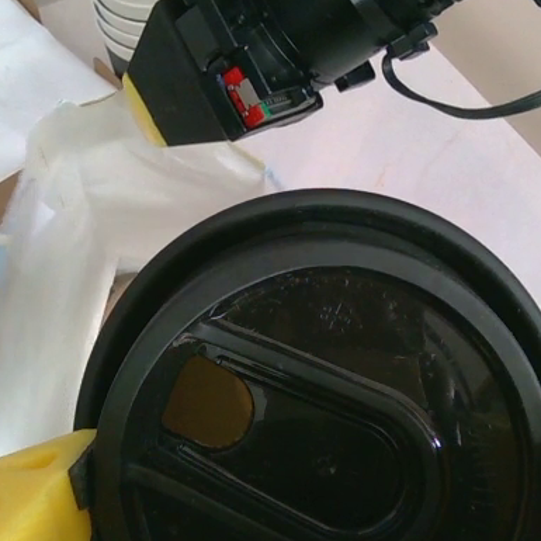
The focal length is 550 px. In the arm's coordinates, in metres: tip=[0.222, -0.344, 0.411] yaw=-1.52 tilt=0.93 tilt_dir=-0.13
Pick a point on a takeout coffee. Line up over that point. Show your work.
Takeout coffee: pixel (325, 409)
Spot straight below the gripper: (327, 459)
Offset right in the image: about -0.002 m
Offset up in the image: about 0.007 m
Image right, in the arm's axes = (cos(yaw), sin(yaw)) = (cos(-1.52), sin(-1.52)) = (0.051, -0.999)
Image up, in the arm's axes = (-sin(yaw), cos(yaw)) = (0.999, 0.051)
Move = offset right * image right + offset up * image up = -0.002 * (0.051, -0.999) + 0.007 * (0.999, 0.051) = (0.007, 0.002) m
Goal = tip + move = (0.222, -0.344) + (0.007, 0.002) = (0.229, -0.342) m
Distance to move = sqrt(0.007^2 + 0.002^2) = 0.007 m
Lined up already (within 0.02 m)? 0.007 < 0.02, so yes
